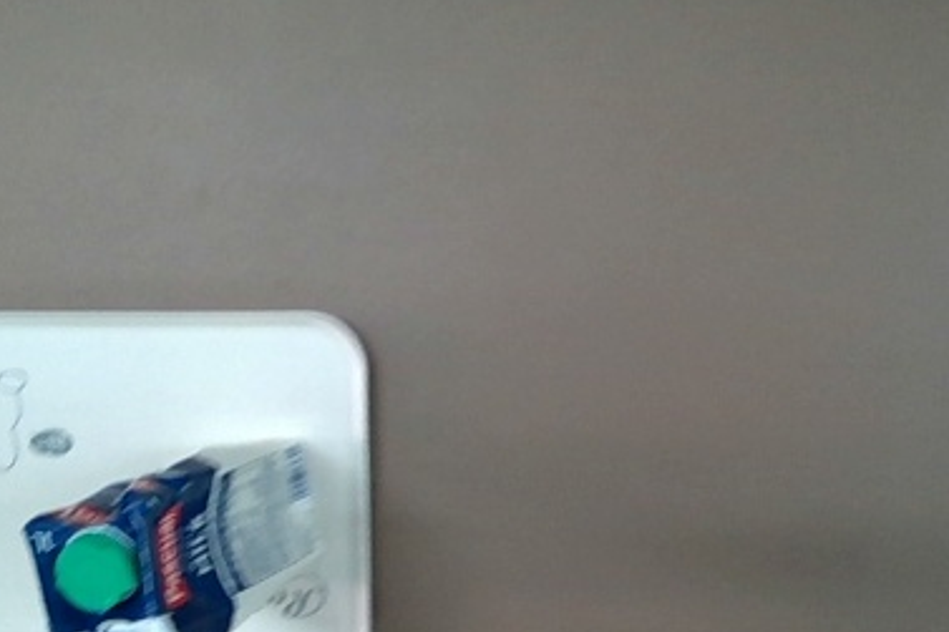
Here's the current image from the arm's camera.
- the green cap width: 3.5 cm
